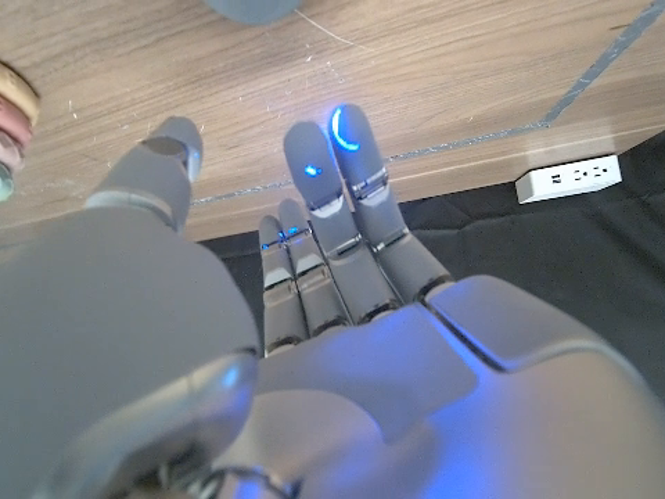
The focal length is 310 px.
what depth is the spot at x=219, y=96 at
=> about 9.8 inches
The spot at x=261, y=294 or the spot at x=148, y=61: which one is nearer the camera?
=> the spot at x=148, y=61
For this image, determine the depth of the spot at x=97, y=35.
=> about 7.1 inches
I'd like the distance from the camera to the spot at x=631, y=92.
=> about 13.7 inches
